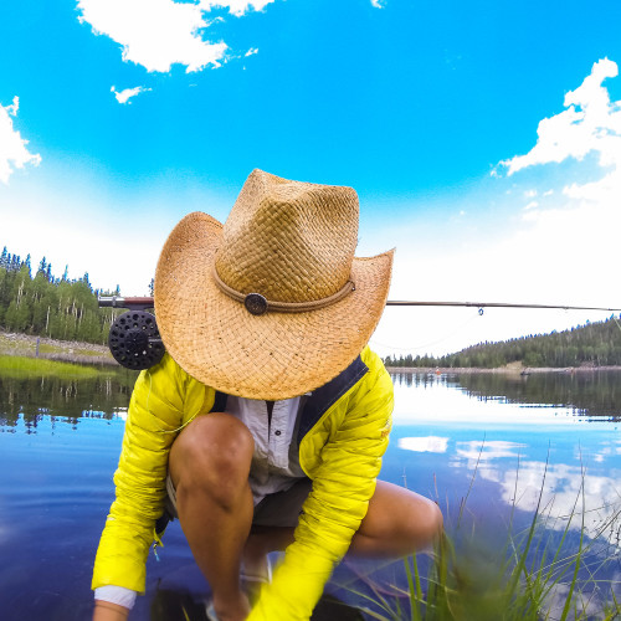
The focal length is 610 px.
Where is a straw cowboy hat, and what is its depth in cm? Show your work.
Location: (271, 290)
Endpoints: (169, 352), (355, 237)
Apparent size = √((355 − 169)² + (352 − 237)²) = 219 px
Real size ≈ 28.2 cm
Distance = focal length × real size / apparent size = 610 × 28.2 / 219 = 78.5 cm
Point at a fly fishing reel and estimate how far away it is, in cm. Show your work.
Location: (134, 334)
Endpoints: (123, 298), (144, 368)
Apparent size = √((144 − 123)² + (368 − 298)²) = 73 px
Real size ≈ 9.7 cm
Distance = focal length × real size / apparent size = 610 × 9.7 / 73 = 81.1 cm
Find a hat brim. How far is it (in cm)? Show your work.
Location: (266, 335)
Endpoints: (157, 301), (365, 343)
Apparent size = √((365 − 157)² + (343 − 301)²) = 212 px
Real size ≈ 26.8 cm
Distance = focal length × real size / apparent size = 610 × 26.8 / 212 = 77.1 cm
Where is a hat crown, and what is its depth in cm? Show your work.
Location: (288, 239)
Endpoints: (215, 257), (357, 222)
Apparent size = √((357 − 215)² + (257 − 222)²) = 146 px
Real size ≈ 19.0 cm
Distance = focal length × real size / apparent size = 610 × 19.0 / 146 = 79.4 cm
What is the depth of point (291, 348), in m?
0.761
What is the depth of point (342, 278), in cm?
84.5
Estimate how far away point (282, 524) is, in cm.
111.7
